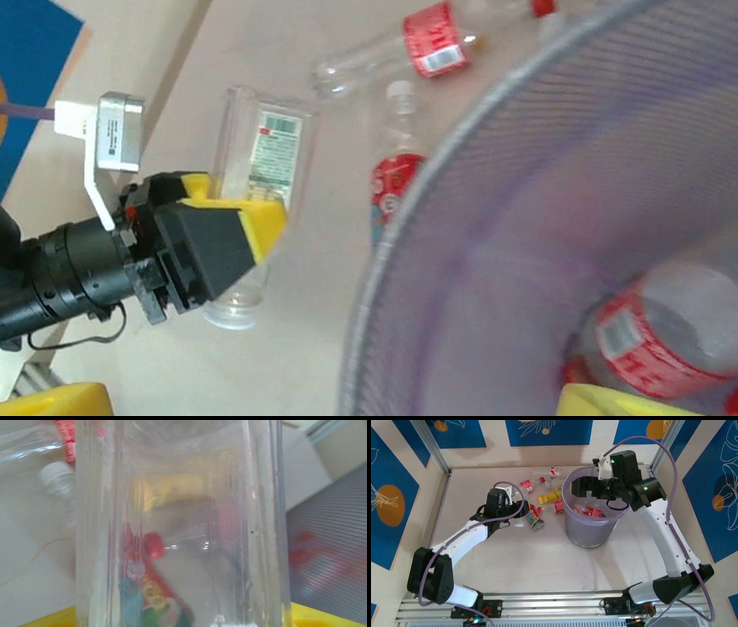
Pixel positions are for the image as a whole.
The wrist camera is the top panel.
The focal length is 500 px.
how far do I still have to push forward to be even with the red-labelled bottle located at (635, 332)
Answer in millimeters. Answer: Approx. 134 millimeters
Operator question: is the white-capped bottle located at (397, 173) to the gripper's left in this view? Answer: No
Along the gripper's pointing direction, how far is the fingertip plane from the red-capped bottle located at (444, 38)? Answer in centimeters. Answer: Approx. 41.7 centimeters
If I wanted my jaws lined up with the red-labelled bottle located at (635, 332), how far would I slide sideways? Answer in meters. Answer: 0.153 meters right
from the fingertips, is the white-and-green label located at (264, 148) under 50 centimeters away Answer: Yes
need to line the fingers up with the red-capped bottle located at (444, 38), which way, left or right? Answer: Right
